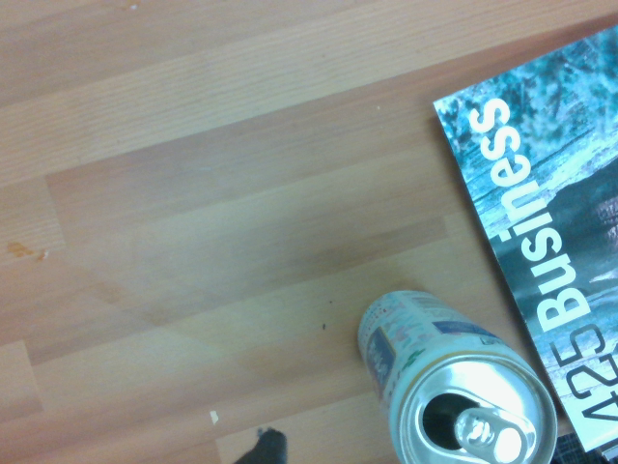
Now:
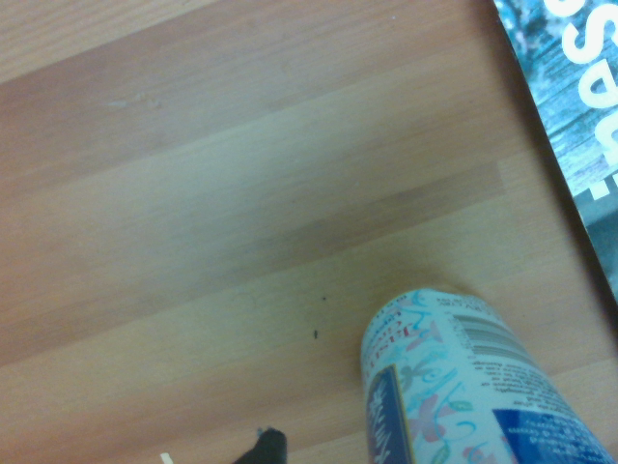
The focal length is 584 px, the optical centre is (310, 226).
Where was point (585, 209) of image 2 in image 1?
[496, 247]
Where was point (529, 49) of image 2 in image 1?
[461, 150]
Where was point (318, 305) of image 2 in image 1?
[326, 307]
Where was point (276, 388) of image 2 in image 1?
[295, 364]
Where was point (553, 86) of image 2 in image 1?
[476, 172]
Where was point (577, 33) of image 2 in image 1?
[490, 142]
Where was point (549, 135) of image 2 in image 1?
[474, 201]
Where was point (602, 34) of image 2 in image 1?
[504, 143]
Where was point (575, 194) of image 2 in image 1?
[490, 238]
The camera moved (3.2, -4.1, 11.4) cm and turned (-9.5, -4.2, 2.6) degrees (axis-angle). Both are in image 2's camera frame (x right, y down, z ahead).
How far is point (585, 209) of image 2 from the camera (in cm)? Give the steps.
In image 1: (496, 247)
Lens distortion: small
Without the rotation = (496, 247) rotated by (9.5, 4.2, -2.6) degrees = (545, 139)
Disparity in y = 139 - 209 = -70 px
Pixels from centre = 139 - 226 = -87 px
Depth = (focal length * move down - pixels from centre * move ahead) / disparity = (584 * (-4.1) - (-87) * 11.4) / (-70) = (-2394.4 - (-991.8)) / (-70) = -1402.6 / (-70) = 20.0 cm
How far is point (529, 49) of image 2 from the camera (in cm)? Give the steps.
In image 1: (461, 150)
Lens distortion: small
Without the rotation = (461, 150) rotated by (9.5, 4.2, -2.6) degrees = (508, 37)
Disparity in x = 508 - 529 = -21 px
Pixels from centre = 508 - 310 = 198 px
Depth = (focal length * move right - pixels from centre * move ahead) / disparity = (584 * 3.2 - 198 * 11.4) / (-21) = (1868.8 - 2257.2) / (-21) = -388.4 / (-21) = 18.5 cm
